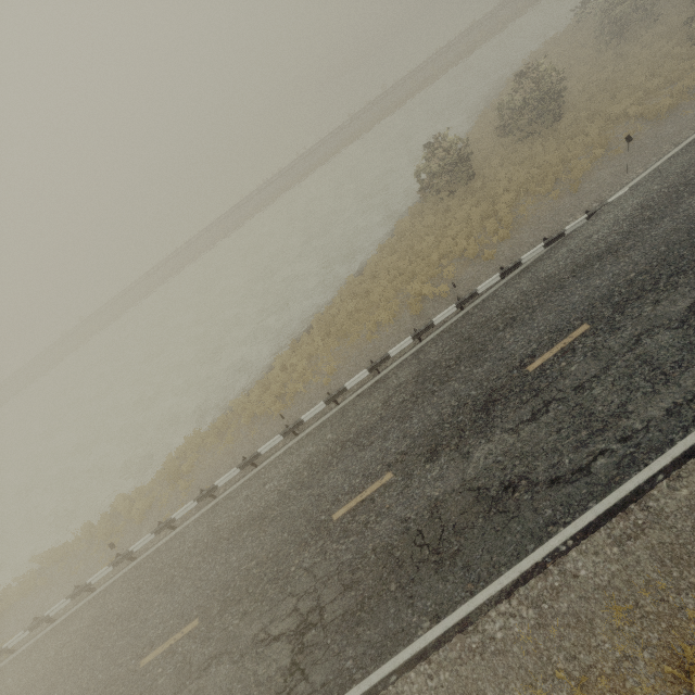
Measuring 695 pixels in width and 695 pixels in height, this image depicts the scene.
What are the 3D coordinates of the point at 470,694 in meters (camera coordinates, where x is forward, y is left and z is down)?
(7.07, -2.51, 7.06)

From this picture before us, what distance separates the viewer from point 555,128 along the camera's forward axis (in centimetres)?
1831

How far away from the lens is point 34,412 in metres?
32.5

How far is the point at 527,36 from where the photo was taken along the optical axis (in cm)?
3003

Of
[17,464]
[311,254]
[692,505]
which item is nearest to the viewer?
[692,505]

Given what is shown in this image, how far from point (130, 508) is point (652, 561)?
715 inches

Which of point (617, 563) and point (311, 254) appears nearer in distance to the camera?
point (617, 563)

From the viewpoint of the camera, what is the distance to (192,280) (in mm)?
33875

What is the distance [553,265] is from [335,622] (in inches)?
518

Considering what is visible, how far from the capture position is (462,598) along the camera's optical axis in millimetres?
7945

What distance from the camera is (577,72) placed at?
20406 mm

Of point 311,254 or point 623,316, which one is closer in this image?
point 623,316

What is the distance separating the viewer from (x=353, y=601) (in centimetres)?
892

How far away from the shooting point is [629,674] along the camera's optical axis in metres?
6.27

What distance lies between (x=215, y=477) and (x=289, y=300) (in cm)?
1122

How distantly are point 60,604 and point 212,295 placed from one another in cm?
2100

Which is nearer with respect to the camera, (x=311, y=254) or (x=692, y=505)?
(x=692, y=505)

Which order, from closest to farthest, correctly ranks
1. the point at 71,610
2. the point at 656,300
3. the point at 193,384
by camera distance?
1. the point at 656,300
2. the point at 71,610
3. the point at 193,384

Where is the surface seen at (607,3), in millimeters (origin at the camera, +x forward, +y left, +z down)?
(20391, -15261, -20168)
